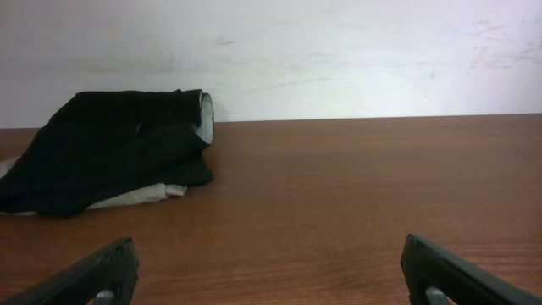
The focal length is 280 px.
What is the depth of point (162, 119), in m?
0.48
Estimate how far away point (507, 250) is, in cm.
31.2
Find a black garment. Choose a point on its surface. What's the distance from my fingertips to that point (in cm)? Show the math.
Where the fingertips would meet: pixel (269, 250), depth ~ 9.5 cm
Black garment: pixel (118, 148), depth ~ 37.2 cm
Forward = object depth - fingertip depth = 37.2 - 9.5 = 27.7 cm
Right of the fingertips ~ -20.7 cm
Down from the fingertips ~ -4.0 cm
Total distance = sqrt(forward**2 + right**2 + down**2) = sqrt(27.7**2 + (-20.7)**2 + (-4.0)**2) = 34.8 cm
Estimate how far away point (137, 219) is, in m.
0.35
